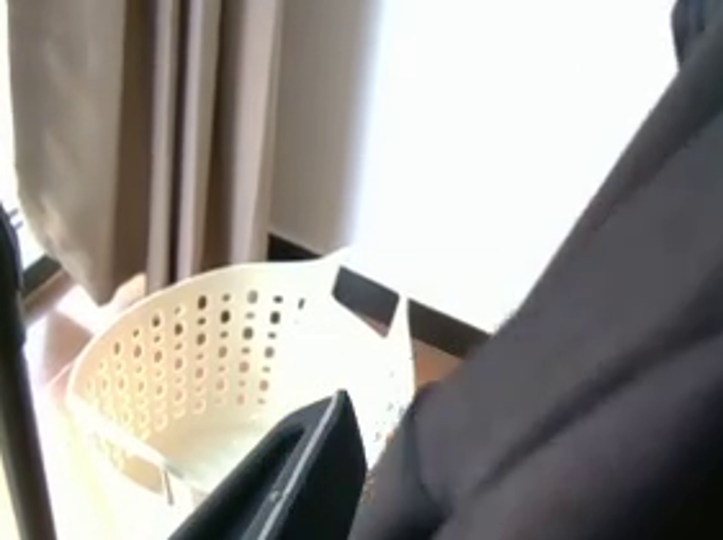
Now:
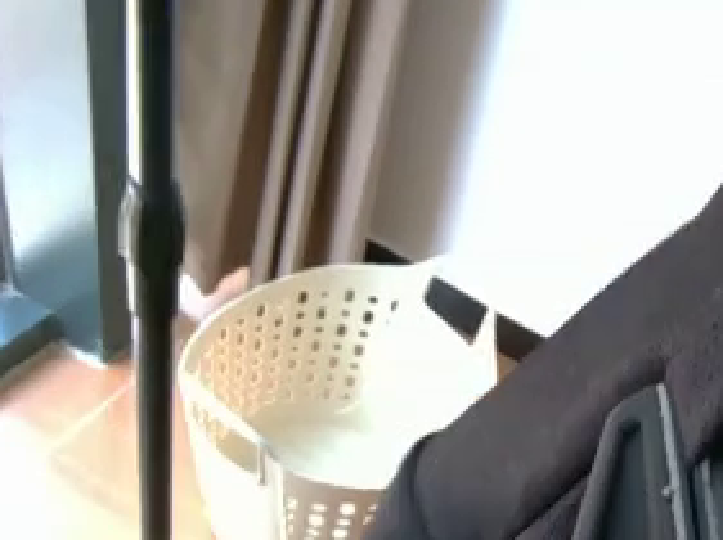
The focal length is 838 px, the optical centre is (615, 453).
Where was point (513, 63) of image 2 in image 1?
[403, 40]
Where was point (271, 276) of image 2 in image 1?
[169, 281]
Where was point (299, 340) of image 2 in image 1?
[204, 347]
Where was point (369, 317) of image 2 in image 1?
[276, 317]
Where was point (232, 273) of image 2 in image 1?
[129, 281]
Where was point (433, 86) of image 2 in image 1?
[322, 69]
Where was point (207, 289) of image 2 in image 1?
[101, 299]
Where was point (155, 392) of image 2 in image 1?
[15, 426]
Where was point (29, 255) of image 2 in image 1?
out of view
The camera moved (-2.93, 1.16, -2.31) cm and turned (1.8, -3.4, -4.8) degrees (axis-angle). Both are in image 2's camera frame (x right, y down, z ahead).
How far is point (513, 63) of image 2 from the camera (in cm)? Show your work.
In image 1: (403, 40)
Lens distortion: small
With the camera's turn undone = (403, 40) rotated by (-1.8, 3.4, 4.8) degrees = (491, 63)
Parallax in x = 491 - 513 = -22 px
Pixels from centre = 491 - 615 = -124 px
Depth = (focal length * move right - pixels from centre * move ahead) / parallax = (838 * (-2.93) - (-124) * (-2.31)) / (-22) = (-2455.34 - 286.44) / (-22) = -2741.78 / (-22) = 124.6 cm
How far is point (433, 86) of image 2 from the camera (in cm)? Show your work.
In image 1: (322, 69)
Lens distortion: small
With the camera's turn undone = (322, 69) rotated by (-1.8, 3.4, 4.8) degrees = (411, 86)
Parallax in x = 411 - 433 = -22 px
Pixels from centre = 411 - 615 = -204 px
Depth = (focal length * move right - pixels from centre * move ahead) / parallax = (838 * (-2.93) - (-204) * (-2.31)) / (-22) = (-2455.34 - 471.24) / (-22) = -2926.58 / (-22) = 133.0 cm
